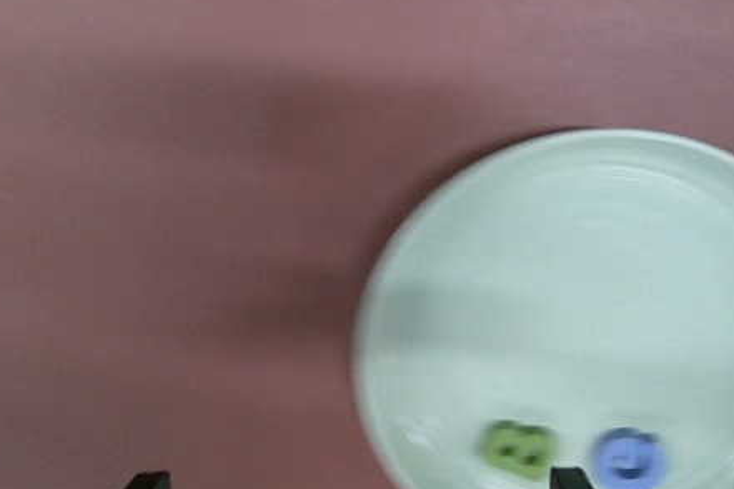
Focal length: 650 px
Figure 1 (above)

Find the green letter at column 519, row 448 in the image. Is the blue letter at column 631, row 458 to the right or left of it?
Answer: Right.
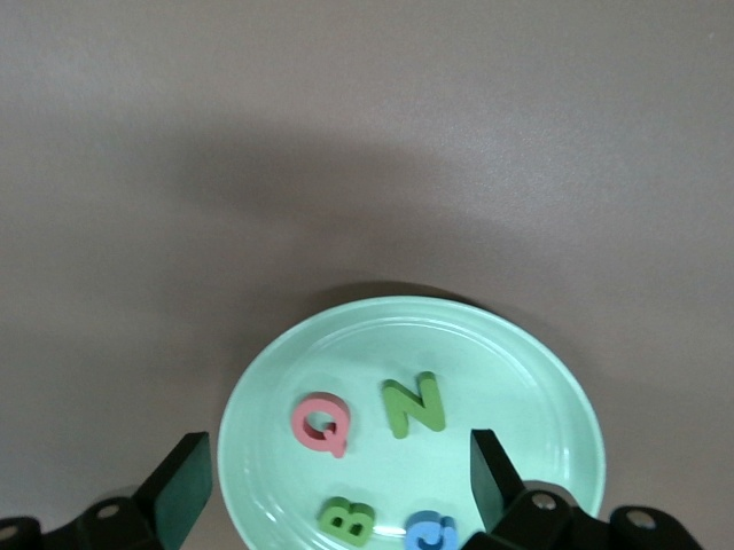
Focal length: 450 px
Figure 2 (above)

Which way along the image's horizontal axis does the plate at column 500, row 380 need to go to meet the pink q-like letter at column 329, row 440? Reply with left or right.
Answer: Left.
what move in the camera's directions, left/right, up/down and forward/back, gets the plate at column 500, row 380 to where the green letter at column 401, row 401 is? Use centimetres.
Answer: 5.1cm left, then 1.2cm down, then 0.4cm forward.
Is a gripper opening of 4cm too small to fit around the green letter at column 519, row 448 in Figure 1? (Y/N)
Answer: N.
